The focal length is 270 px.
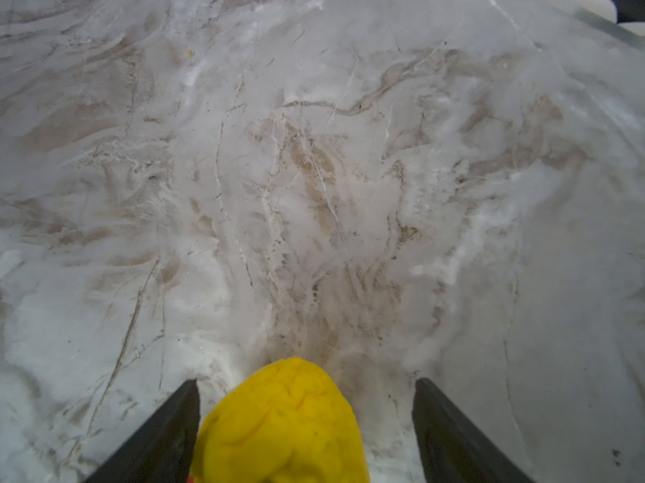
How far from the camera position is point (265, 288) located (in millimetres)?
152

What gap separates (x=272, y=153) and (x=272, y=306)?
0.288 feet

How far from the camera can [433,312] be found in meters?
0.151

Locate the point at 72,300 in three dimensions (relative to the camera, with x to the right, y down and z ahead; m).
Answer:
(-0.144, 0.032, 0.148)

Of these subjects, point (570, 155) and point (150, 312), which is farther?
point (570, 155)

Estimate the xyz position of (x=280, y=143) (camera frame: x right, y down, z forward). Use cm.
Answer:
(-2.7, -5.9, 17.1)

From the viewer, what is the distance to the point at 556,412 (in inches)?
5.62

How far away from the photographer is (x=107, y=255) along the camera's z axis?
0.505 ft

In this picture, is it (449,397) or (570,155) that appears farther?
(570,155)

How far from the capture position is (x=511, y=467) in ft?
0.205

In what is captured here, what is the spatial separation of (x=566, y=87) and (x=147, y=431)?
0.269m

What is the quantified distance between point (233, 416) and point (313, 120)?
0.510ft

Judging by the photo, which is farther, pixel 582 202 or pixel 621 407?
pixel 582 202

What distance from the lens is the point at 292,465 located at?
83 millimetres

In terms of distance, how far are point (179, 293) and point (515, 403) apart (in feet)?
0.608

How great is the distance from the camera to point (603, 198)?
0.167 meters

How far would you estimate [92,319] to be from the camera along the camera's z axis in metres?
0.147

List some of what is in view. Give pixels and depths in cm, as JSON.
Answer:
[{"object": "bumpy yellow citrus fruit", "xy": [282, 422], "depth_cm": 8.9}, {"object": "grey marbled desk", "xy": [303, 167], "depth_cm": 16.8}]
